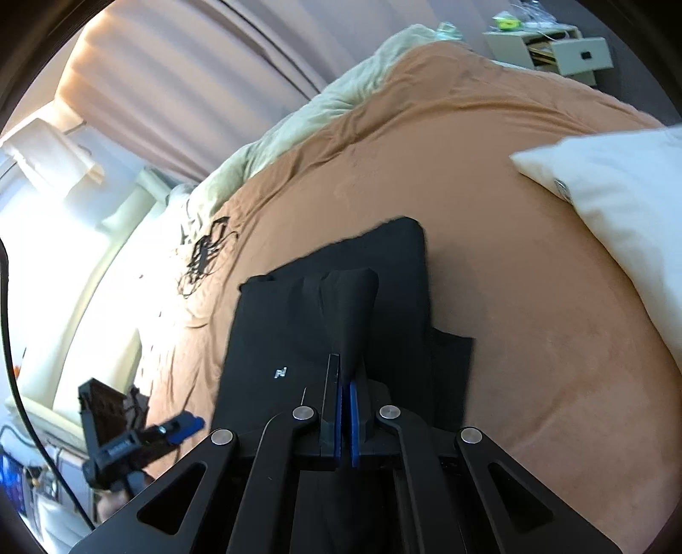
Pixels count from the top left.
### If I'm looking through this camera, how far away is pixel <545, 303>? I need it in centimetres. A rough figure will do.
15 centimetres

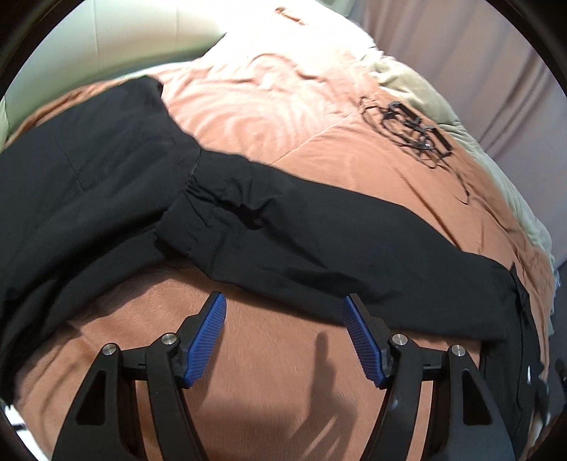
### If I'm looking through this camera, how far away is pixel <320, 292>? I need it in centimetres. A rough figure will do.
15 centimetres

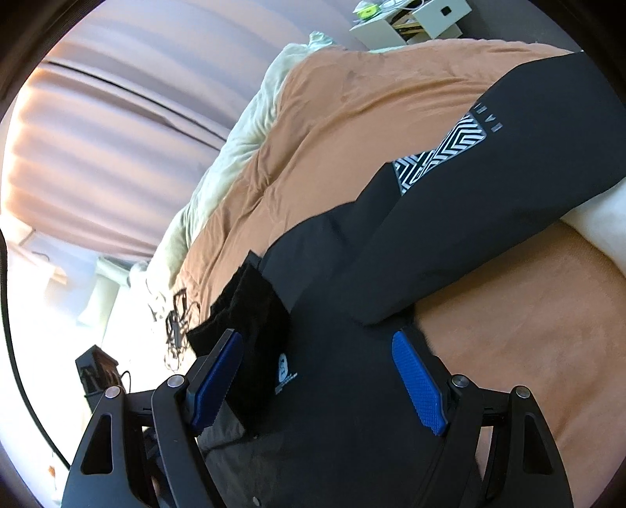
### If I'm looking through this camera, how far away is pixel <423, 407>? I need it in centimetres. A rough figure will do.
7 centimetres

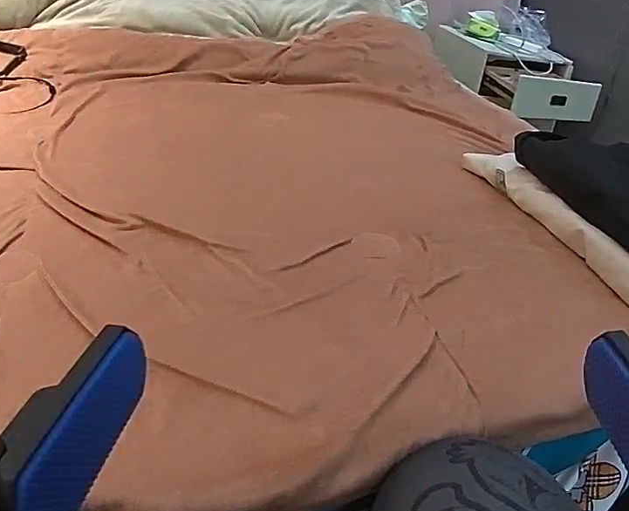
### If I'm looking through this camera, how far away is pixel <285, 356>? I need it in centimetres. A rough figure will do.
42 centimetres

